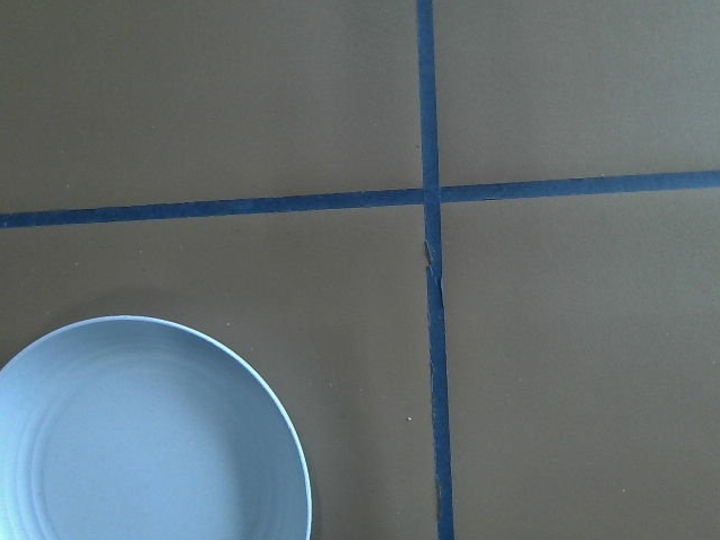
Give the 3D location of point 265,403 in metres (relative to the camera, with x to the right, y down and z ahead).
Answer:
(-0.058, 0.082, 0.319)

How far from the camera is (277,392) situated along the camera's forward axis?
0.339m

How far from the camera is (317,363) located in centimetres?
33.6

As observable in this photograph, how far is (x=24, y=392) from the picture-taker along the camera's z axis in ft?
1.082

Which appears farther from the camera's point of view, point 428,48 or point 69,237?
point 69,237

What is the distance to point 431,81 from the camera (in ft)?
1.075

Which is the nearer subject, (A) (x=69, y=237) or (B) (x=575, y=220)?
(B) (x=575, y=220)

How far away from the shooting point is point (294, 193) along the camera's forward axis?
0.336 meters

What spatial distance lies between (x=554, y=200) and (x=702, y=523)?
21.7 centimetres

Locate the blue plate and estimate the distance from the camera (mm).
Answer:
(146, 438), 341 mm

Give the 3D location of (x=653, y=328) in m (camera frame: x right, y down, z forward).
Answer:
(0.179, 0.036, 0.319)

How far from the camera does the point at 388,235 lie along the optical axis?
1.086 ft

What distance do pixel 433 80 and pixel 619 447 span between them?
25.5 cm

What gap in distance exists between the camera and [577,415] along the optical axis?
1.059ft

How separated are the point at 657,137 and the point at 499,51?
110 millimetres

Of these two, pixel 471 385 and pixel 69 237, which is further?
pixel 69 237

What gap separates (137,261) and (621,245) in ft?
1.011

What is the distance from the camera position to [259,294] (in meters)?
0.339
